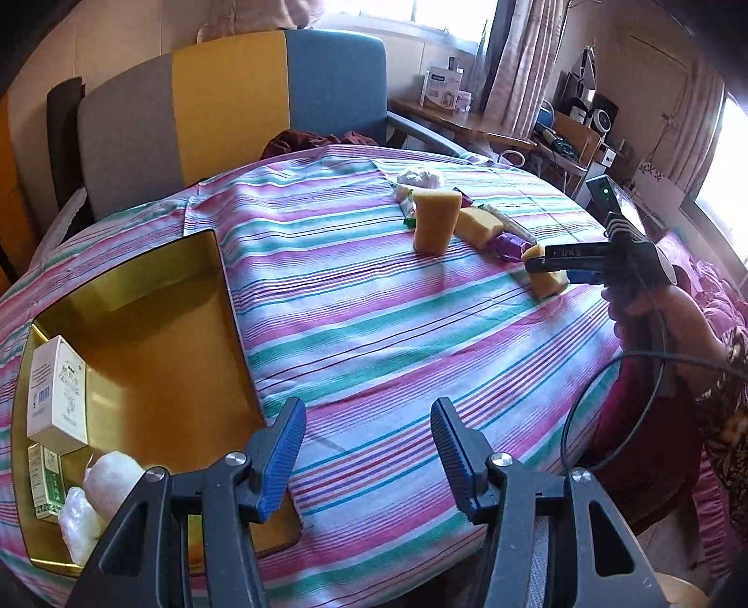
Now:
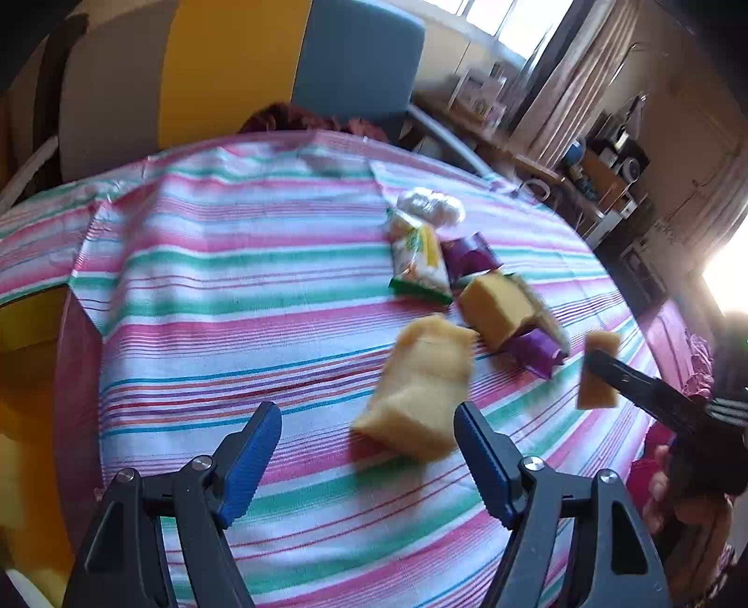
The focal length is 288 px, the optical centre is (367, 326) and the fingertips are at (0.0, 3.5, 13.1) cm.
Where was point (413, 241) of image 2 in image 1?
[411, 196]
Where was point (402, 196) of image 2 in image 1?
[399, 175]
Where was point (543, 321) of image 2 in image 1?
[512, 228]
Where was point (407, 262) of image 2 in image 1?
[411, 208]
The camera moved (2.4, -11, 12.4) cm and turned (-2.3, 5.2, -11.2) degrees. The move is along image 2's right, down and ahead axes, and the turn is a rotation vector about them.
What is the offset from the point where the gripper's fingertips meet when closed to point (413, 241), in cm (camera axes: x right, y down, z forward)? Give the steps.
Match in image 1: (411, 196)
Lens distortion: too large to triangulate
Depth ≈ 25.6 cm
Right of the camera ≈ 4.3 cm
Down from the camera ≈ -7.9 cm
Offset = (right, down, depth) − fingertips = (4.3, -7.9, 25.6) − (0.0, 3.5, 13.1) = (4.3, -11.4, 12.5) cm
Would closing now pinch that exact spot? no
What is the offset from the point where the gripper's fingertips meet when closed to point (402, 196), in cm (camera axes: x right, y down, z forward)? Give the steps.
Match in image 1: (399, 175)
Lens distortion: too large to triangulate
Depth ≈ 29.4 cm
Right of the camera ≈ 3.9 cm
Down from the camera ≈ -14.5 cm
Offset = (right, down, depth) − fingertips = (3.9, -14.5, 29.4) − (0.0, 3.5, 13.1) = (3.9, -18.0, 16.3) cm
Would closing now pinch that exact spot? no
